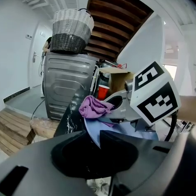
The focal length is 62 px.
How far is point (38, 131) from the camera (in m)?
0.632
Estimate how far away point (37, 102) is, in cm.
100.6
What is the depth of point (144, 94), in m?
0.062
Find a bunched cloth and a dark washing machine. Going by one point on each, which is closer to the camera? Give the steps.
Bunched cloth: at (93, 106), depth ≈ 13.5 cm
Dark washing machine: at (66, 86), depth ≈ 58.9 cm
Depths: 13.5 < 58.9
Closer to the camera: bunched cloth
